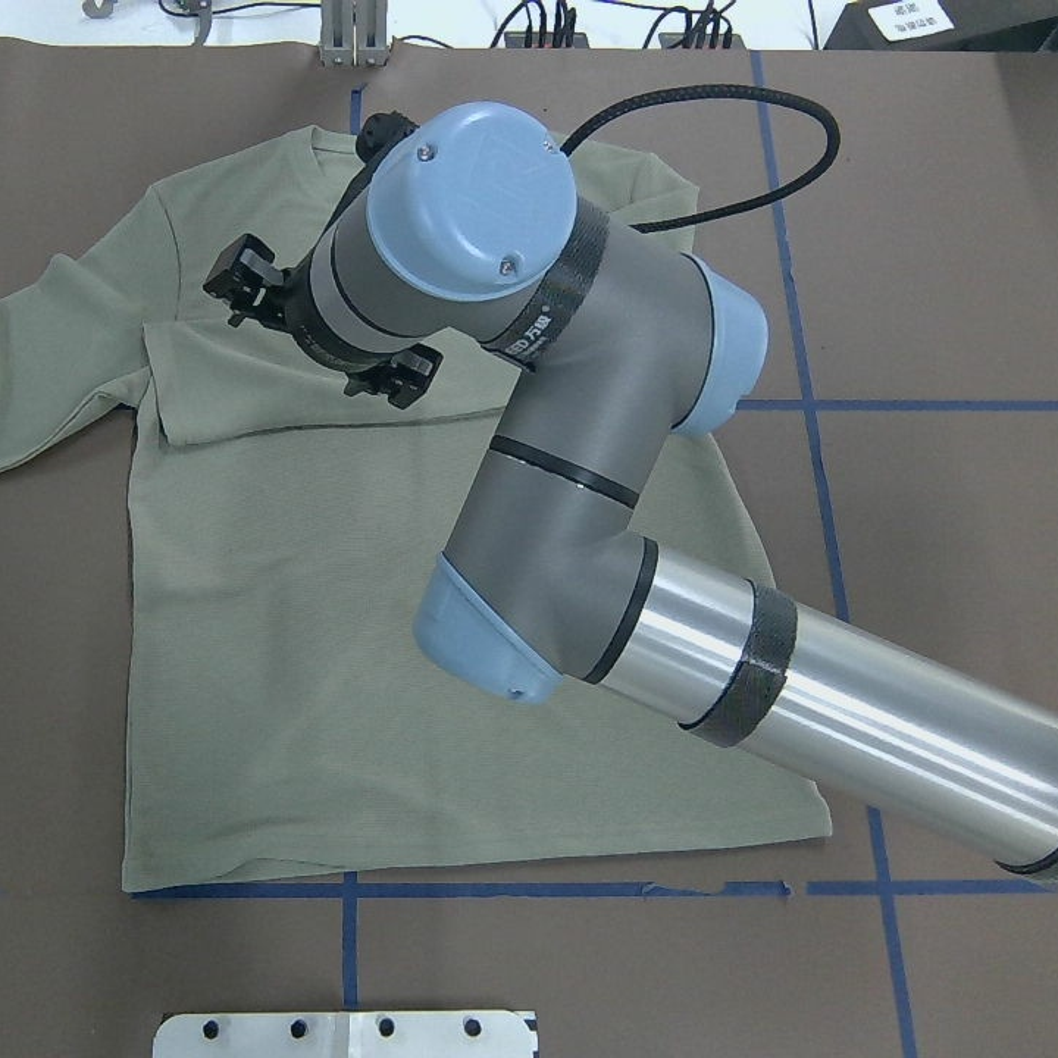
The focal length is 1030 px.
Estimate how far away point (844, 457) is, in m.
0.89
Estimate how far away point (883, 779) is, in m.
0.46
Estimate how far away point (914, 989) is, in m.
0.74
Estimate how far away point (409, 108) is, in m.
1.02
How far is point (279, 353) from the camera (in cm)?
91.4
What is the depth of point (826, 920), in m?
0.76
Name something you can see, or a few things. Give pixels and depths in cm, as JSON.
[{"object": "aluminium frame post", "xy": [351, 33], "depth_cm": 98.7}]
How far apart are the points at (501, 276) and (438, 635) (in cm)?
16.4
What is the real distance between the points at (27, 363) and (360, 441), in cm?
30.6
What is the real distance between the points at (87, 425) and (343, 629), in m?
0.29
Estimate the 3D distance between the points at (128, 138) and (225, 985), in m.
0.76
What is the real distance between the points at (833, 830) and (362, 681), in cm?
37.2
